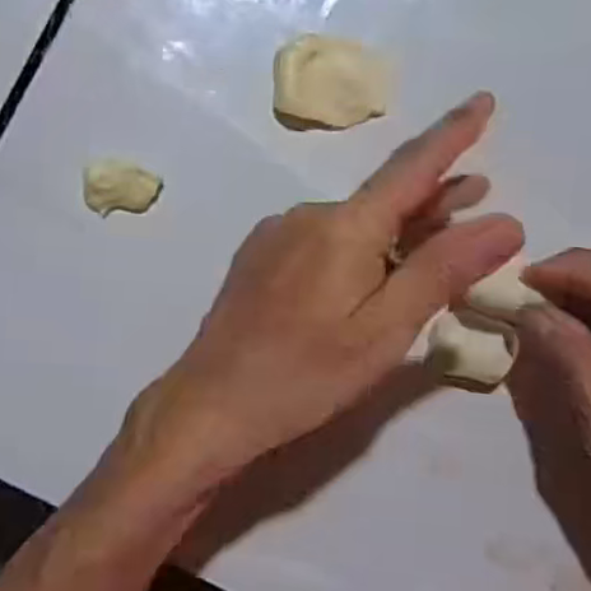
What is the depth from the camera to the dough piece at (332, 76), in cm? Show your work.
Edge pixels: (273, 80), (393, 80)
Actual span across the view ≈ 5.7 cm
Span in pixels = 393 − 273 = 120 px
Focal length ≈ 820 px
Distance = focal length × actual span / span in pixels = 820 × 5.7 / 120 = 39.0 cm
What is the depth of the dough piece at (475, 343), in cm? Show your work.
Edge pixels: (426, 353), (512, 353)
Actual span across the view ≈ 4.1 cm
Span in pixels = 512 − 426 = 86 px
Distance = focal length × actual span / span in pixels = 820 × 4.1 / 86 = 39.1 cm
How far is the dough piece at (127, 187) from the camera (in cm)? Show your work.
Edge pixels: (82, 187), (163, 187)
Actual span across the view ≈ 3.8 cm
Span in pixels = 163 − 82 = 81 px
Distance = focal length × actual span / span in pixels = 820 × 3.8 / 81 = 38.5 cm
